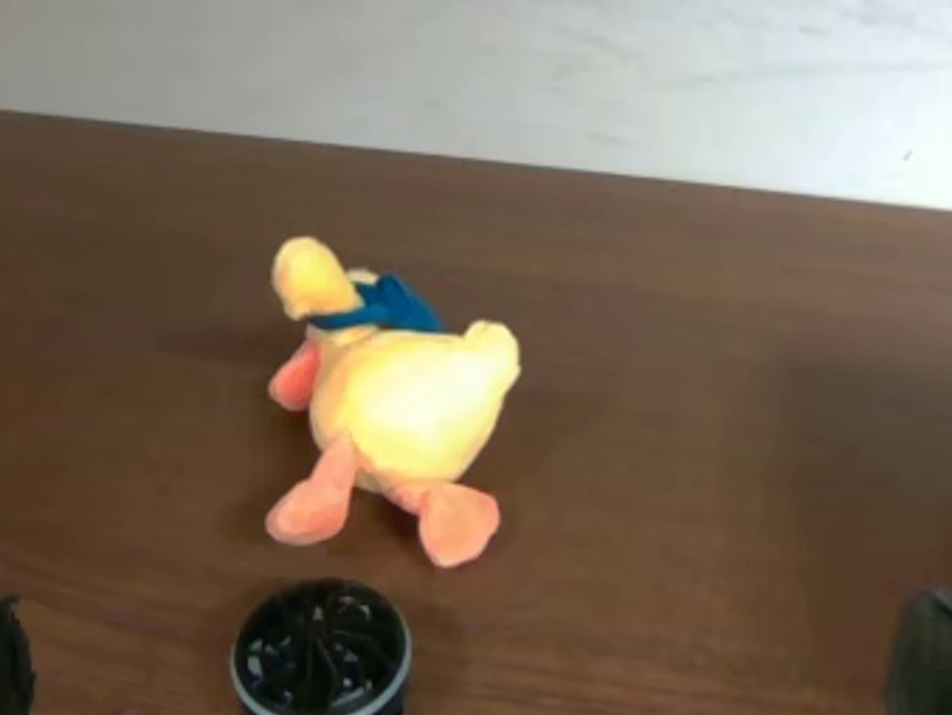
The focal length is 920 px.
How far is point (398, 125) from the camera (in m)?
0.63
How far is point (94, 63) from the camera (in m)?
0.65
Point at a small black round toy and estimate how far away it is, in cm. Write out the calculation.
Pixel: (322, 662)
Endpoints: (237, 690), (413, 648)
Size in pixels = √((413 - 237)² + (690 - 648)²) = 181 px
Physical size ≈ 5.0 cm
Distance = focal length × physical size / size in pixels = 920 × 5.0 / 181 = 25.4 cm
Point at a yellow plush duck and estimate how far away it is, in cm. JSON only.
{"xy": [392, 409], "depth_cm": 32.0}
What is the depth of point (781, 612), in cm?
31.0
